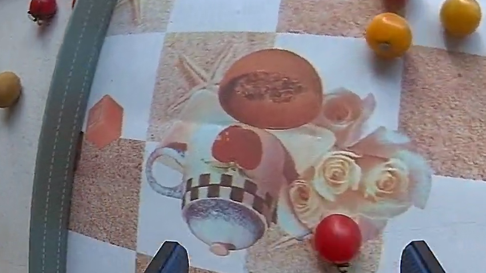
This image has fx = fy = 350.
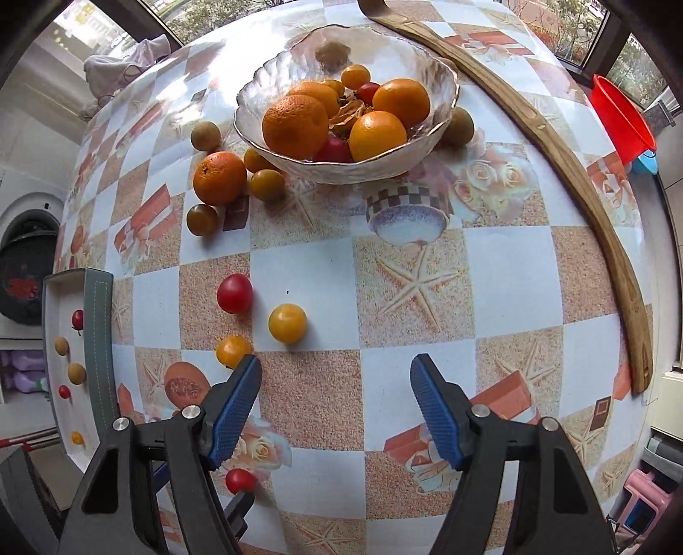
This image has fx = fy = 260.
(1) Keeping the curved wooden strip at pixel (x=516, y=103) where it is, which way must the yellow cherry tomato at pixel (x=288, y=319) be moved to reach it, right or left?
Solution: Right
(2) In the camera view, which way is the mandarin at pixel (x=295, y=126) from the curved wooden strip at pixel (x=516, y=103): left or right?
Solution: Left
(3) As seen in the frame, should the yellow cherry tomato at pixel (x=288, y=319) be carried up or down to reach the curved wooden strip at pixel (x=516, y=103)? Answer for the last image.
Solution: Up
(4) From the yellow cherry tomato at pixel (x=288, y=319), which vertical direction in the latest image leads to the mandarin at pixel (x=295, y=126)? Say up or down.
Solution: Up
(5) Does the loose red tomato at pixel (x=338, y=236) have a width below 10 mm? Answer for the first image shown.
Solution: No
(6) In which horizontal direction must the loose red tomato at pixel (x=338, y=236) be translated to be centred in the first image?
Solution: Left
